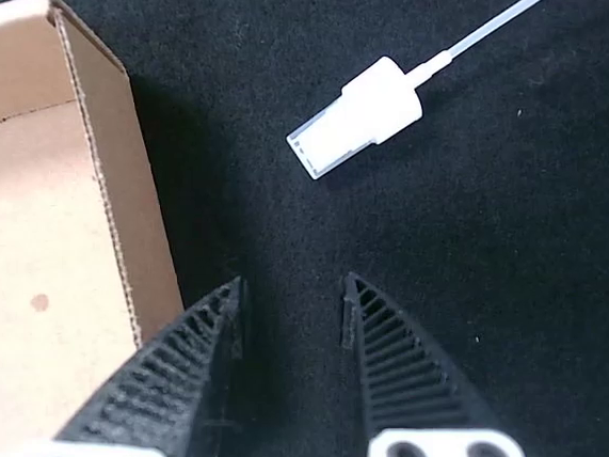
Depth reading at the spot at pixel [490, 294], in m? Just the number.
0.169
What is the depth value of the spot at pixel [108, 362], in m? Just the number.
0.171
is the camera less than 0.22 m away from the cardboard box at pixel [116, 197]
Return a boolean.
true
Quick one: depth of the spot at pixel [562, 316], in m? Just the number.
0.167
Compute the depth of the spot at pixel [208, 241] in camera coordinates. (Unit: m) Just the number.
0.178
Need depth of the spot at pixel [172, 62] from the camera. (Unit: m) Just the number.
0.187
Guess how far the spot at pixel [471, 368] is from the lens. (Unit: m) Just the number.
0.167
